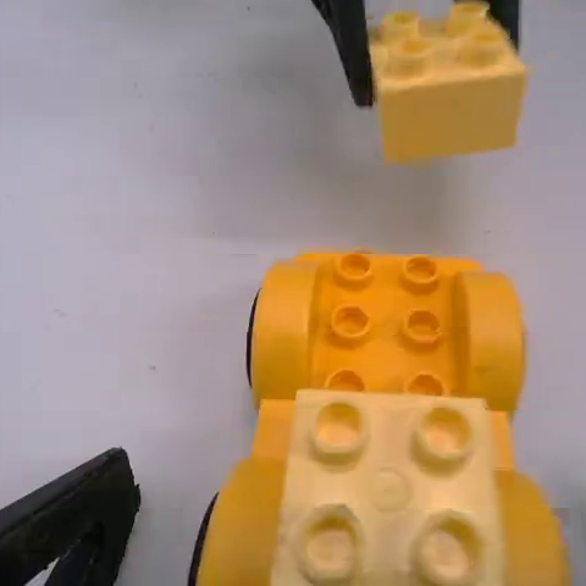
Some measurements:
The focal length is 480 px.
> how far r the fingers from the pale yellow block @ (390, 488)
25 mm
